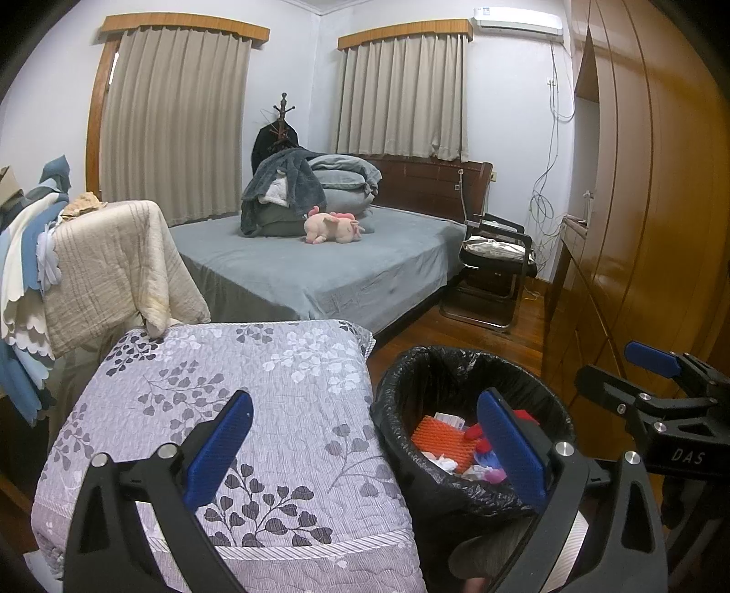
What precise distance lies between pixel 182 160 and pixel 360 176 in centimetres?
177.0

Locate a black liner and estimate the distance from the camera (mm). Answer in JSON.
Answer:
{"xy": [411, 378], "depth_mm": 467}

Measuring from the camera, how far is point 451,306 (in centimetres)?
182.2

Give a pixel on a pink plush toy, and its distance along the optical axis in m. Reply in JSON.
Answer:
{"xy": [332, 225], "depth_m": 1.378}

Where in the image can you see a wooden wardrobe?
[648,205]

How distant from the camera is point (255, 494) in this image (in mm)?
264

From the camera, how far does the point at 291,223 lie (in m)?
1.51

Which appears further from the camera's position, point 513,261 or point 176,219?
point 176,219

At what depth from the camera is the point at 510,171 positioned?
198.3cm

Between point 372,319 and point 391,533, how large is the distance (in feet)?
3.19

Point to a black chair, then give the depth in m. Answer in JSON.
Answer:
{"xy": [497, 256], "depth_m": 1.456}

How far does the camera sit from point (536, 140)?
1737 mm

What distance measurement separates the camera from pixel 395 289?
1.31m

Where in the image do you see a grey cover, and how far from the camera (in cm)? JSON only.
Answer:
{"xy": [318, 263], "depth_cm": 108.6}

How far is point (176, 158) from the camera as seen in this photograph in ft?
5.92

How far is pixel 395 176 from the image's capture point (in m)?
2.53

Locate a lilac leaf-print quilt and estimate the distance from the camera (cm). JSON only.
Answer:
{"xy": [256, 382], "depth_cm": 44.3}

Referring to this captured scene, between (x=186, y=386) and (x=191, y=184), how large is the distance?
248.2 centimetres

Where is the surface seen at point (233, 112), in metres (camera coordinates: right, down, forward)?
(-1.312, -1.982, 2.043)

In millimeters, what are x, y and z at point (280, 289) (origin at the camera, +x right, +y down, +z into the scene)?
(-273, -68, 883)

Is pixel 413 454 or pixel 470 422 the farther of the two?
pixel 470 422

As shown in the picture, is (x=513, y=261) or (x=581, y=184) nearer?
(x=513, y=261)

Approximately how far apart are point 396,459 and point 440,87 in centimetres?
284.5
